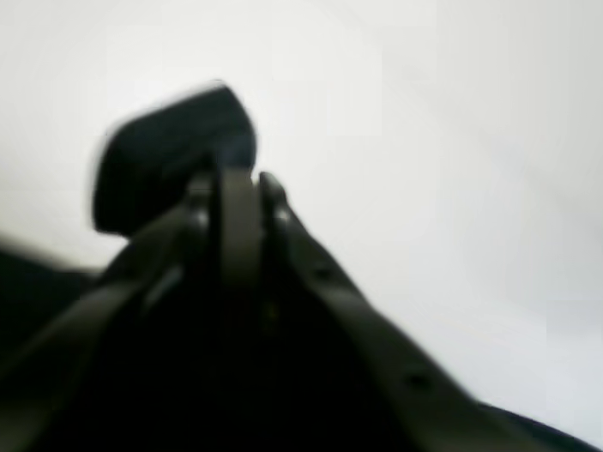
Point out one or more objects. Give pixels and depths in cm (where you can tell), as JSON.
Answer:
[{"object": "table", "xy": [527, 130], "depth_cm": 36.5}, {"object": "t-shirt", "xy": [174, 157]}]

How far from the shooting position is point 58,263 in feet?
0.720

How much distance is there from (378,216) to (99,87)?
18.3cm

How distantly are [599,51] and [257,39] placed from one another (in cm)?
29.2

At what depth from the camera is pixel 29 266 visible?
8.41 inches

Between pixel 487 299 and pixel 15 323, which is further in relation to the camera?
pixel 487 299

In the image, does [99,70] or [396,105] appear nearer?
[99,70]

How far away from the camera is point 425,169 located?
32.1 centimetres

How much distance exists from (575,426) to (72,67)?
1.223 ft

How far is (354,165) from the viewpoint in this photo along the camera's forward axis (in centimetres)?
30.2

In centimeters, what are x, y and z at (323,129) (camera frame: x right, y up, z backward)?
(1.3, 6.1, -30.1)

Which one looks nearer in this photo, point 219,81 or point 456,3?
point 219,81

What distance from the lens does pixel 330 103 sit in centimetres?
30.9

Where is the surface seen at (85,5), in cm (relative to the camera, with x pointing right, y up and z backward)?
(-13.2, 13.5, -26.7)

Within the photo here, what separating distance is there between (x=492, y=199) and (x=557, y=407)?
135 millimetres

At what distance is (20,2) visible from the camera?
9.97 inches

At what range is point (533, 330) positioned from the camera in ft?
1.049

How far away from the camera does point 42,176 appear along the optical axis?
228 mm
